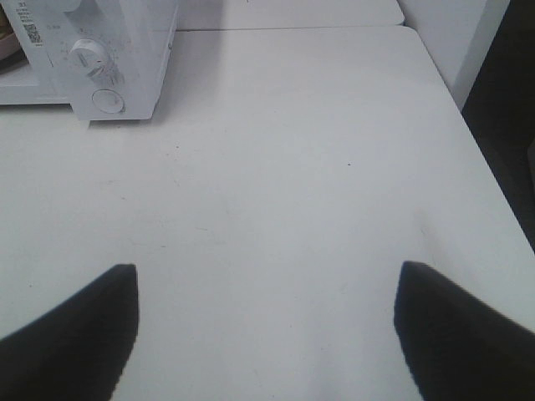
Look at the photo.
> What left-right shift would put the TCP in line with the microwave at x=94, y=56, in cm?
The left-right offset of the microwave at x=94, y=56 with respect to the end effector is 17.3 centimetres left.
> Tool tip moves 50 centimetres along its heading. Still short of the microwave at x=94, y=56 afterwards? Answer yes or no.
no
